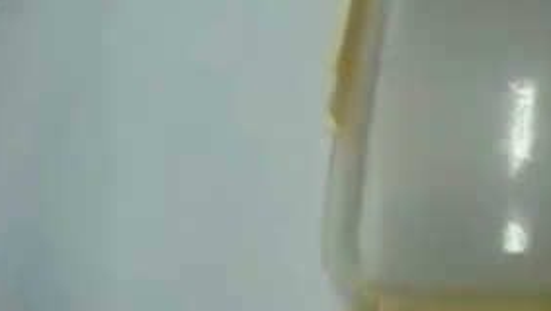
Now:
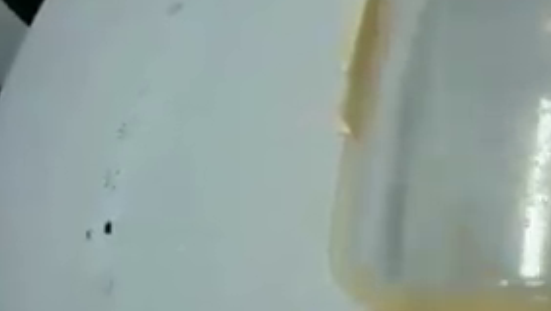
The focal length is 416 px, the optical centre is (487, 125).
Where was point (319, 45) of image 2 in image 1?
out of view
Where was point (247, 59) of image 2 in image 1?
out of view
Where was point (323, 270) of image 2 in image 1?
out of view
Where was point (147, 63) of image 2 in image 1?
out of view
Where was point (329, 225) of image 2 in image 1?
out of view
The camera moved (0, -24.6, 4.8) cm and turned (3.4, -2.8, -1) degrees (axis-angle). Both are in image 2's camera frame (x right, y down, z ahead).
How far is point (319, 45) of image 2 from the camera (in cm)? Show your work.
Same point in image 1: out of view, so can't triangulate
Depth by eye ~ 25.5 cm
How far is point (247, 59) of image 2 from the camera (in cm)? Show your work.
Same point in image 1: out of view, so can't triangulate
Depth by eye ~ 25.8 cm
